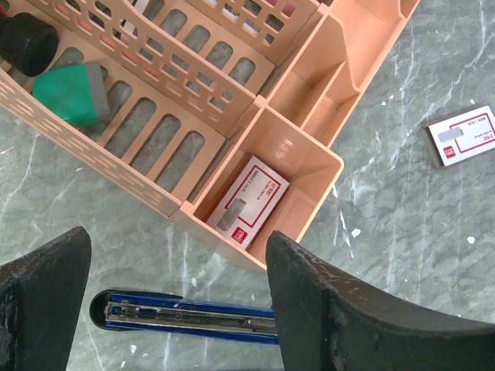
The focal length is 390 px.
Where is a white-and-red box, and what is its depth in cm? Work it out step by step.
Position in the image: (255, 192)
Opposite edges: (228, 189), (267, 216)
Size in the image = sqrt((267 - 228)^2 + (216 - 189)^2) = 47 px
Real size: about 3.7 cm
Distance = focal length * real size / size in the image = 390 * 3.7 / 47 = 30.7 cm
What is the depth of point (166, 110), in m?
0.31
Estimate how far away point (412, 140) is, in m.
0.35
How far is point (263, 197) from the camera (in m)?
0.30
